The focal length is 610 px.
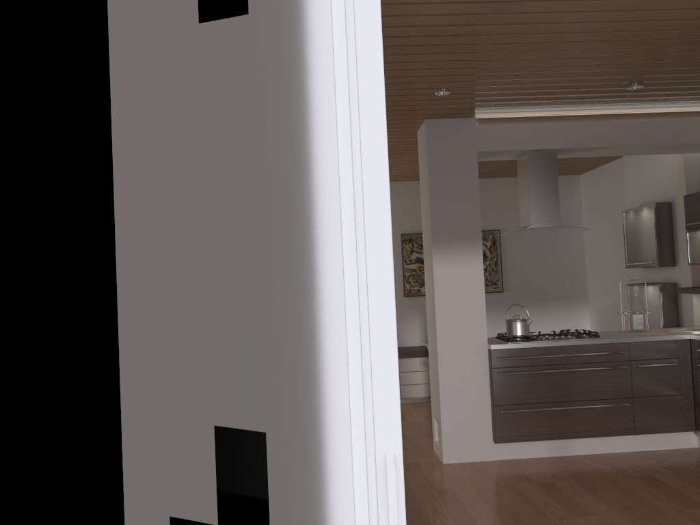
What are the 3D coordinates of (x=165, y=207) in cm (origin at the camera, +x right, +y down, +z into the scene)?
(-38, -11, 125)

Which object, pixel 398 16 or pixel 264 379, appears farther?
pixel 398 16

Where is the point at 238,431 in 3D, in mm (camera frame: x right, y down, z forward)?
(-229, 345, 1242)

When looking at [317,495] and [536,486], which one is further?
[536,486]

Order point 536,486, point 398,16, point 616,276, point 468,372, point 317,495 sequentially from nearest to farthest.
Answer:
point 317,495 < point 398,16 < point 536,486 < point 468,372 < point 616,276

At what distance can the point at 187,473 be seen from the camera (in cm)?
123

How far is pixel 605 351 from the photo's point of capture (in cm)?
472

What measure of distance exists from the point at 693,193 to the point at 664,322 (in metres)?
1.19

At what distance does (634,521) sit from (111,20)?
3637 mm

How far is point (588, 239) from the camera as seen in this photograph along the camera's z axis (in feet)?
25.3

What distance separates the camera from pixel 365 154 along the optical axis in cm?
131

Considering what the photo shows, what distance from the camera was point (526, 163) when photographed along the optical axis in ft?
16.1

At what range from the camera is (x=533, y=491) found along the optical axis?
400 cm

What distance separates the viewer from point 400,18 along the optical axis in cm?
293

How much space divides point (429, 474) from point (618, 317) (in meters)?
3.72

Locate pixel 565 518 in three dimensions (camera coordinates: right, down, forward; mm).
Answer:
(1260, 1496, 3543)

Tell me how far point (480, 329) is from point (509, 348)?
260 mm

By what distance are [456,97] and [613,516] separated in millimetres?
2849

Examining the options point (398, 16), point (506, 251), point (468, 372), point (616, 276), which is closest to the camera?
point (398, 16)

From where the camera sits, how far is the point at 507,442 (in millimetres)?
4654

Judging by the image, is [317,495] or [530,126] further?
[530,126]

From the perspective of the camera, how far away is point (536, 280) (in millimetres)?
7785

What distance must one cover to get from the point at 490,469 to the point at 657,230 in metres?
2.81
